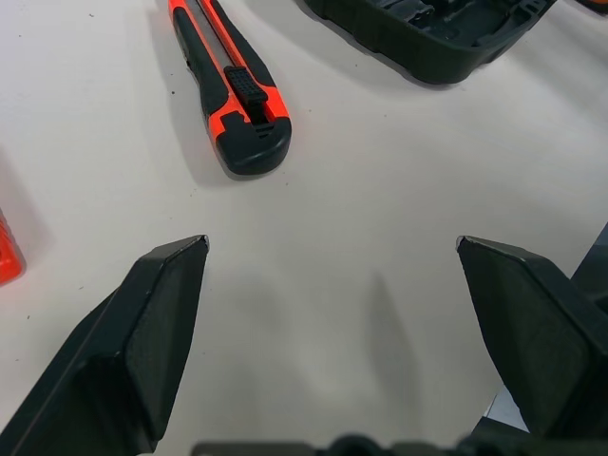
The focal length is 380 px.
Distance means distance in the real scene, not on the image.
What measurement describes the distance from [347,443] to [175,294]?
4.4cm

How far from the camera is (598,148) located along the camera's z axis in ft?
0.70

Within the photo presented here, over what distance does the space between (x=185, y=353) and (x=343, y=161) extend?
10.8 cm

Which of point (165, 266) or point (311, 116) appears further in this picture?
point (311, 116)

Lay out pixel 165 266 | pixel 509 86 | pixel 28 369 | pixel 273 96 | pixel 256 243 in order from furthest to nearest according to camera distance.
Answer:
1. pixel 509 86
2. pixel 273 96
3. pixel 256 243
4. pixel 28 369
5. pixel 165 266

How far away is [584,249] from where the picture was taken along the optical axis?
17.5cm

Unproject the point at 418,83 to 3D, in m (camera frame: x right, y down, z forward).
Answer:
(0.065, -0.084, 0.210)

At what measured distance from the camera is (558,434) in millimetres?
64

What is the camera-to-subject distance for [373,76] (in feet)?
0.65

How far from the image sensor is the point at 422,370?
0.414ft

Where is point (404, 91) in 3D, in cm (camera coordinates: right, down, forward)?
(5.3, -7.5, 19.8)

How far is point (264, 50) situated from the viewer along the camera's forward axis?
0.636 feet

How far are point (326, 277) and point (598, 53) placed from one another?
0.29 meters

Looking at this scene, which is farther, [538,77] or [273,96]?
[538,77]

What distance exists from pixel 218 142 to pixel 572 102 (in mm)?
223

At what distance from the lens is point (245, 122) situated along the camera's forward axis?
0.15 m

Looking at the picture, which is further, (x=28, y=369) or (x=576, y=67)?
(x=576, y=67)

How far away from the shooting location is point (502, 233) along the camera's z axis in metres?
0.16

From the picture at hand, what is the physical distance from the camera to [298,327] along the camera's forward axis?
12.4 cm

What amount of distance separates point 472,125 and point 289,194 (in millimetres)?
114

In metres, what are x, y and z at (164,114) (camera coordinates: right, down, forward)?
(-0.061, -0.051, 0.161)

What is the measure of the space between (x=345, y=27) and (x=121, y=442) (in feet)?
0.75

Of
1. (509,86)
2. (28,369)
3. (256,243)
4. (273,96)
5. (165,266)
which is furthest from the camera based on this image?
(509,86)
